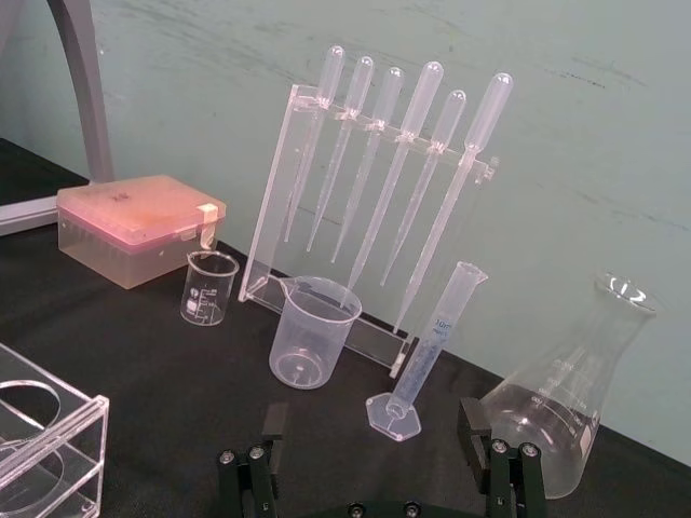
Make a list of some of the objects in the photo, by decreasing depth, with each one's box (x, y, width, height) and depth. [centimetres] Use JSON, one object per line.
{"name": "clear acrylic holder", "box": [239, 85, 260, 292], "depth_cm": 40.0}
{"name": "clear acrylic rack", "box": [239, 85, 260, 292], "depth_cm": 33.8}
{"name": "pink lidded plastic box", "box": [57, 176, 169, 113], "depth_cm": 32.6}
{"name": "clear plastic beaker", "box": [269, 276, 93, 114], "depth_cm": 32.5}
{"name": "clear plastic beaker", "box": [180, 250, 60, 76], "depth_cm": 31.8}
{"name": "plastic transfer pipette", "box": [307, 56, 67, 195], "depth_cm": 31.2}
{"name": "plastic transfer pipette", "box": [366, 262, 121, 179], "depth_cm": 31.0}
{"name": "plastic transfer pipette", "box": [285, 45, 59, 197], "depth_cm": 30.9}
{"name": "plastic transfer pipette", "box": [331, 67, 73, 195], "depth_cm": 30.3}
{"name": "plastic transfer pipette", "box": [394, 72, 119, 260], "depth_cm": 30.1}
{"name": "plastic transfer pipette", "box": [380, 90, 85, 196], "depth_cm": 28.9}
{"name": "plastic transfer pipette", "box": [348, 62, 96, 227], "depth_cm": 28.3}
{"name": "glass erlenmeyer flask", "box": [482, 273, 173, 226], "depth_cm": 25.9}

